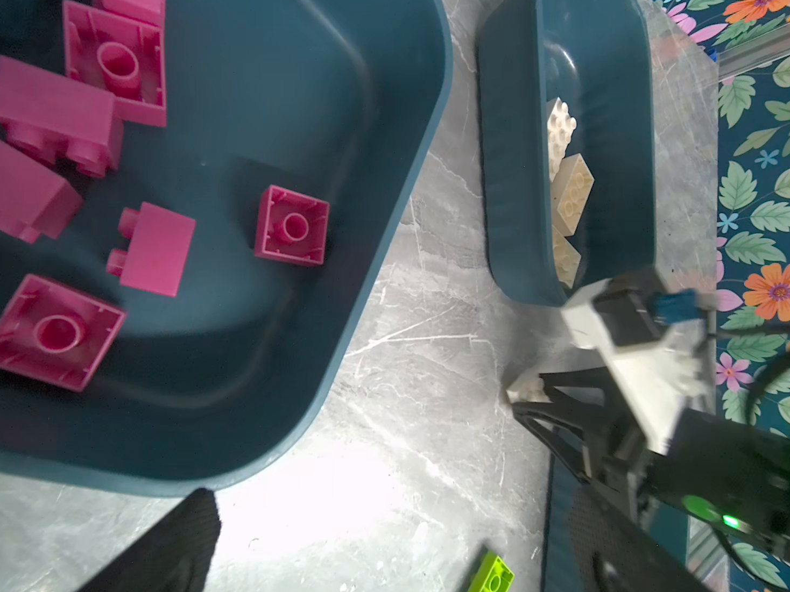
What movement along the gripper's own three axes takes its tips to the magenta square at (54, 332)?
Go 0.132 m to the left, 0.016 m up and 0.060 m forward.
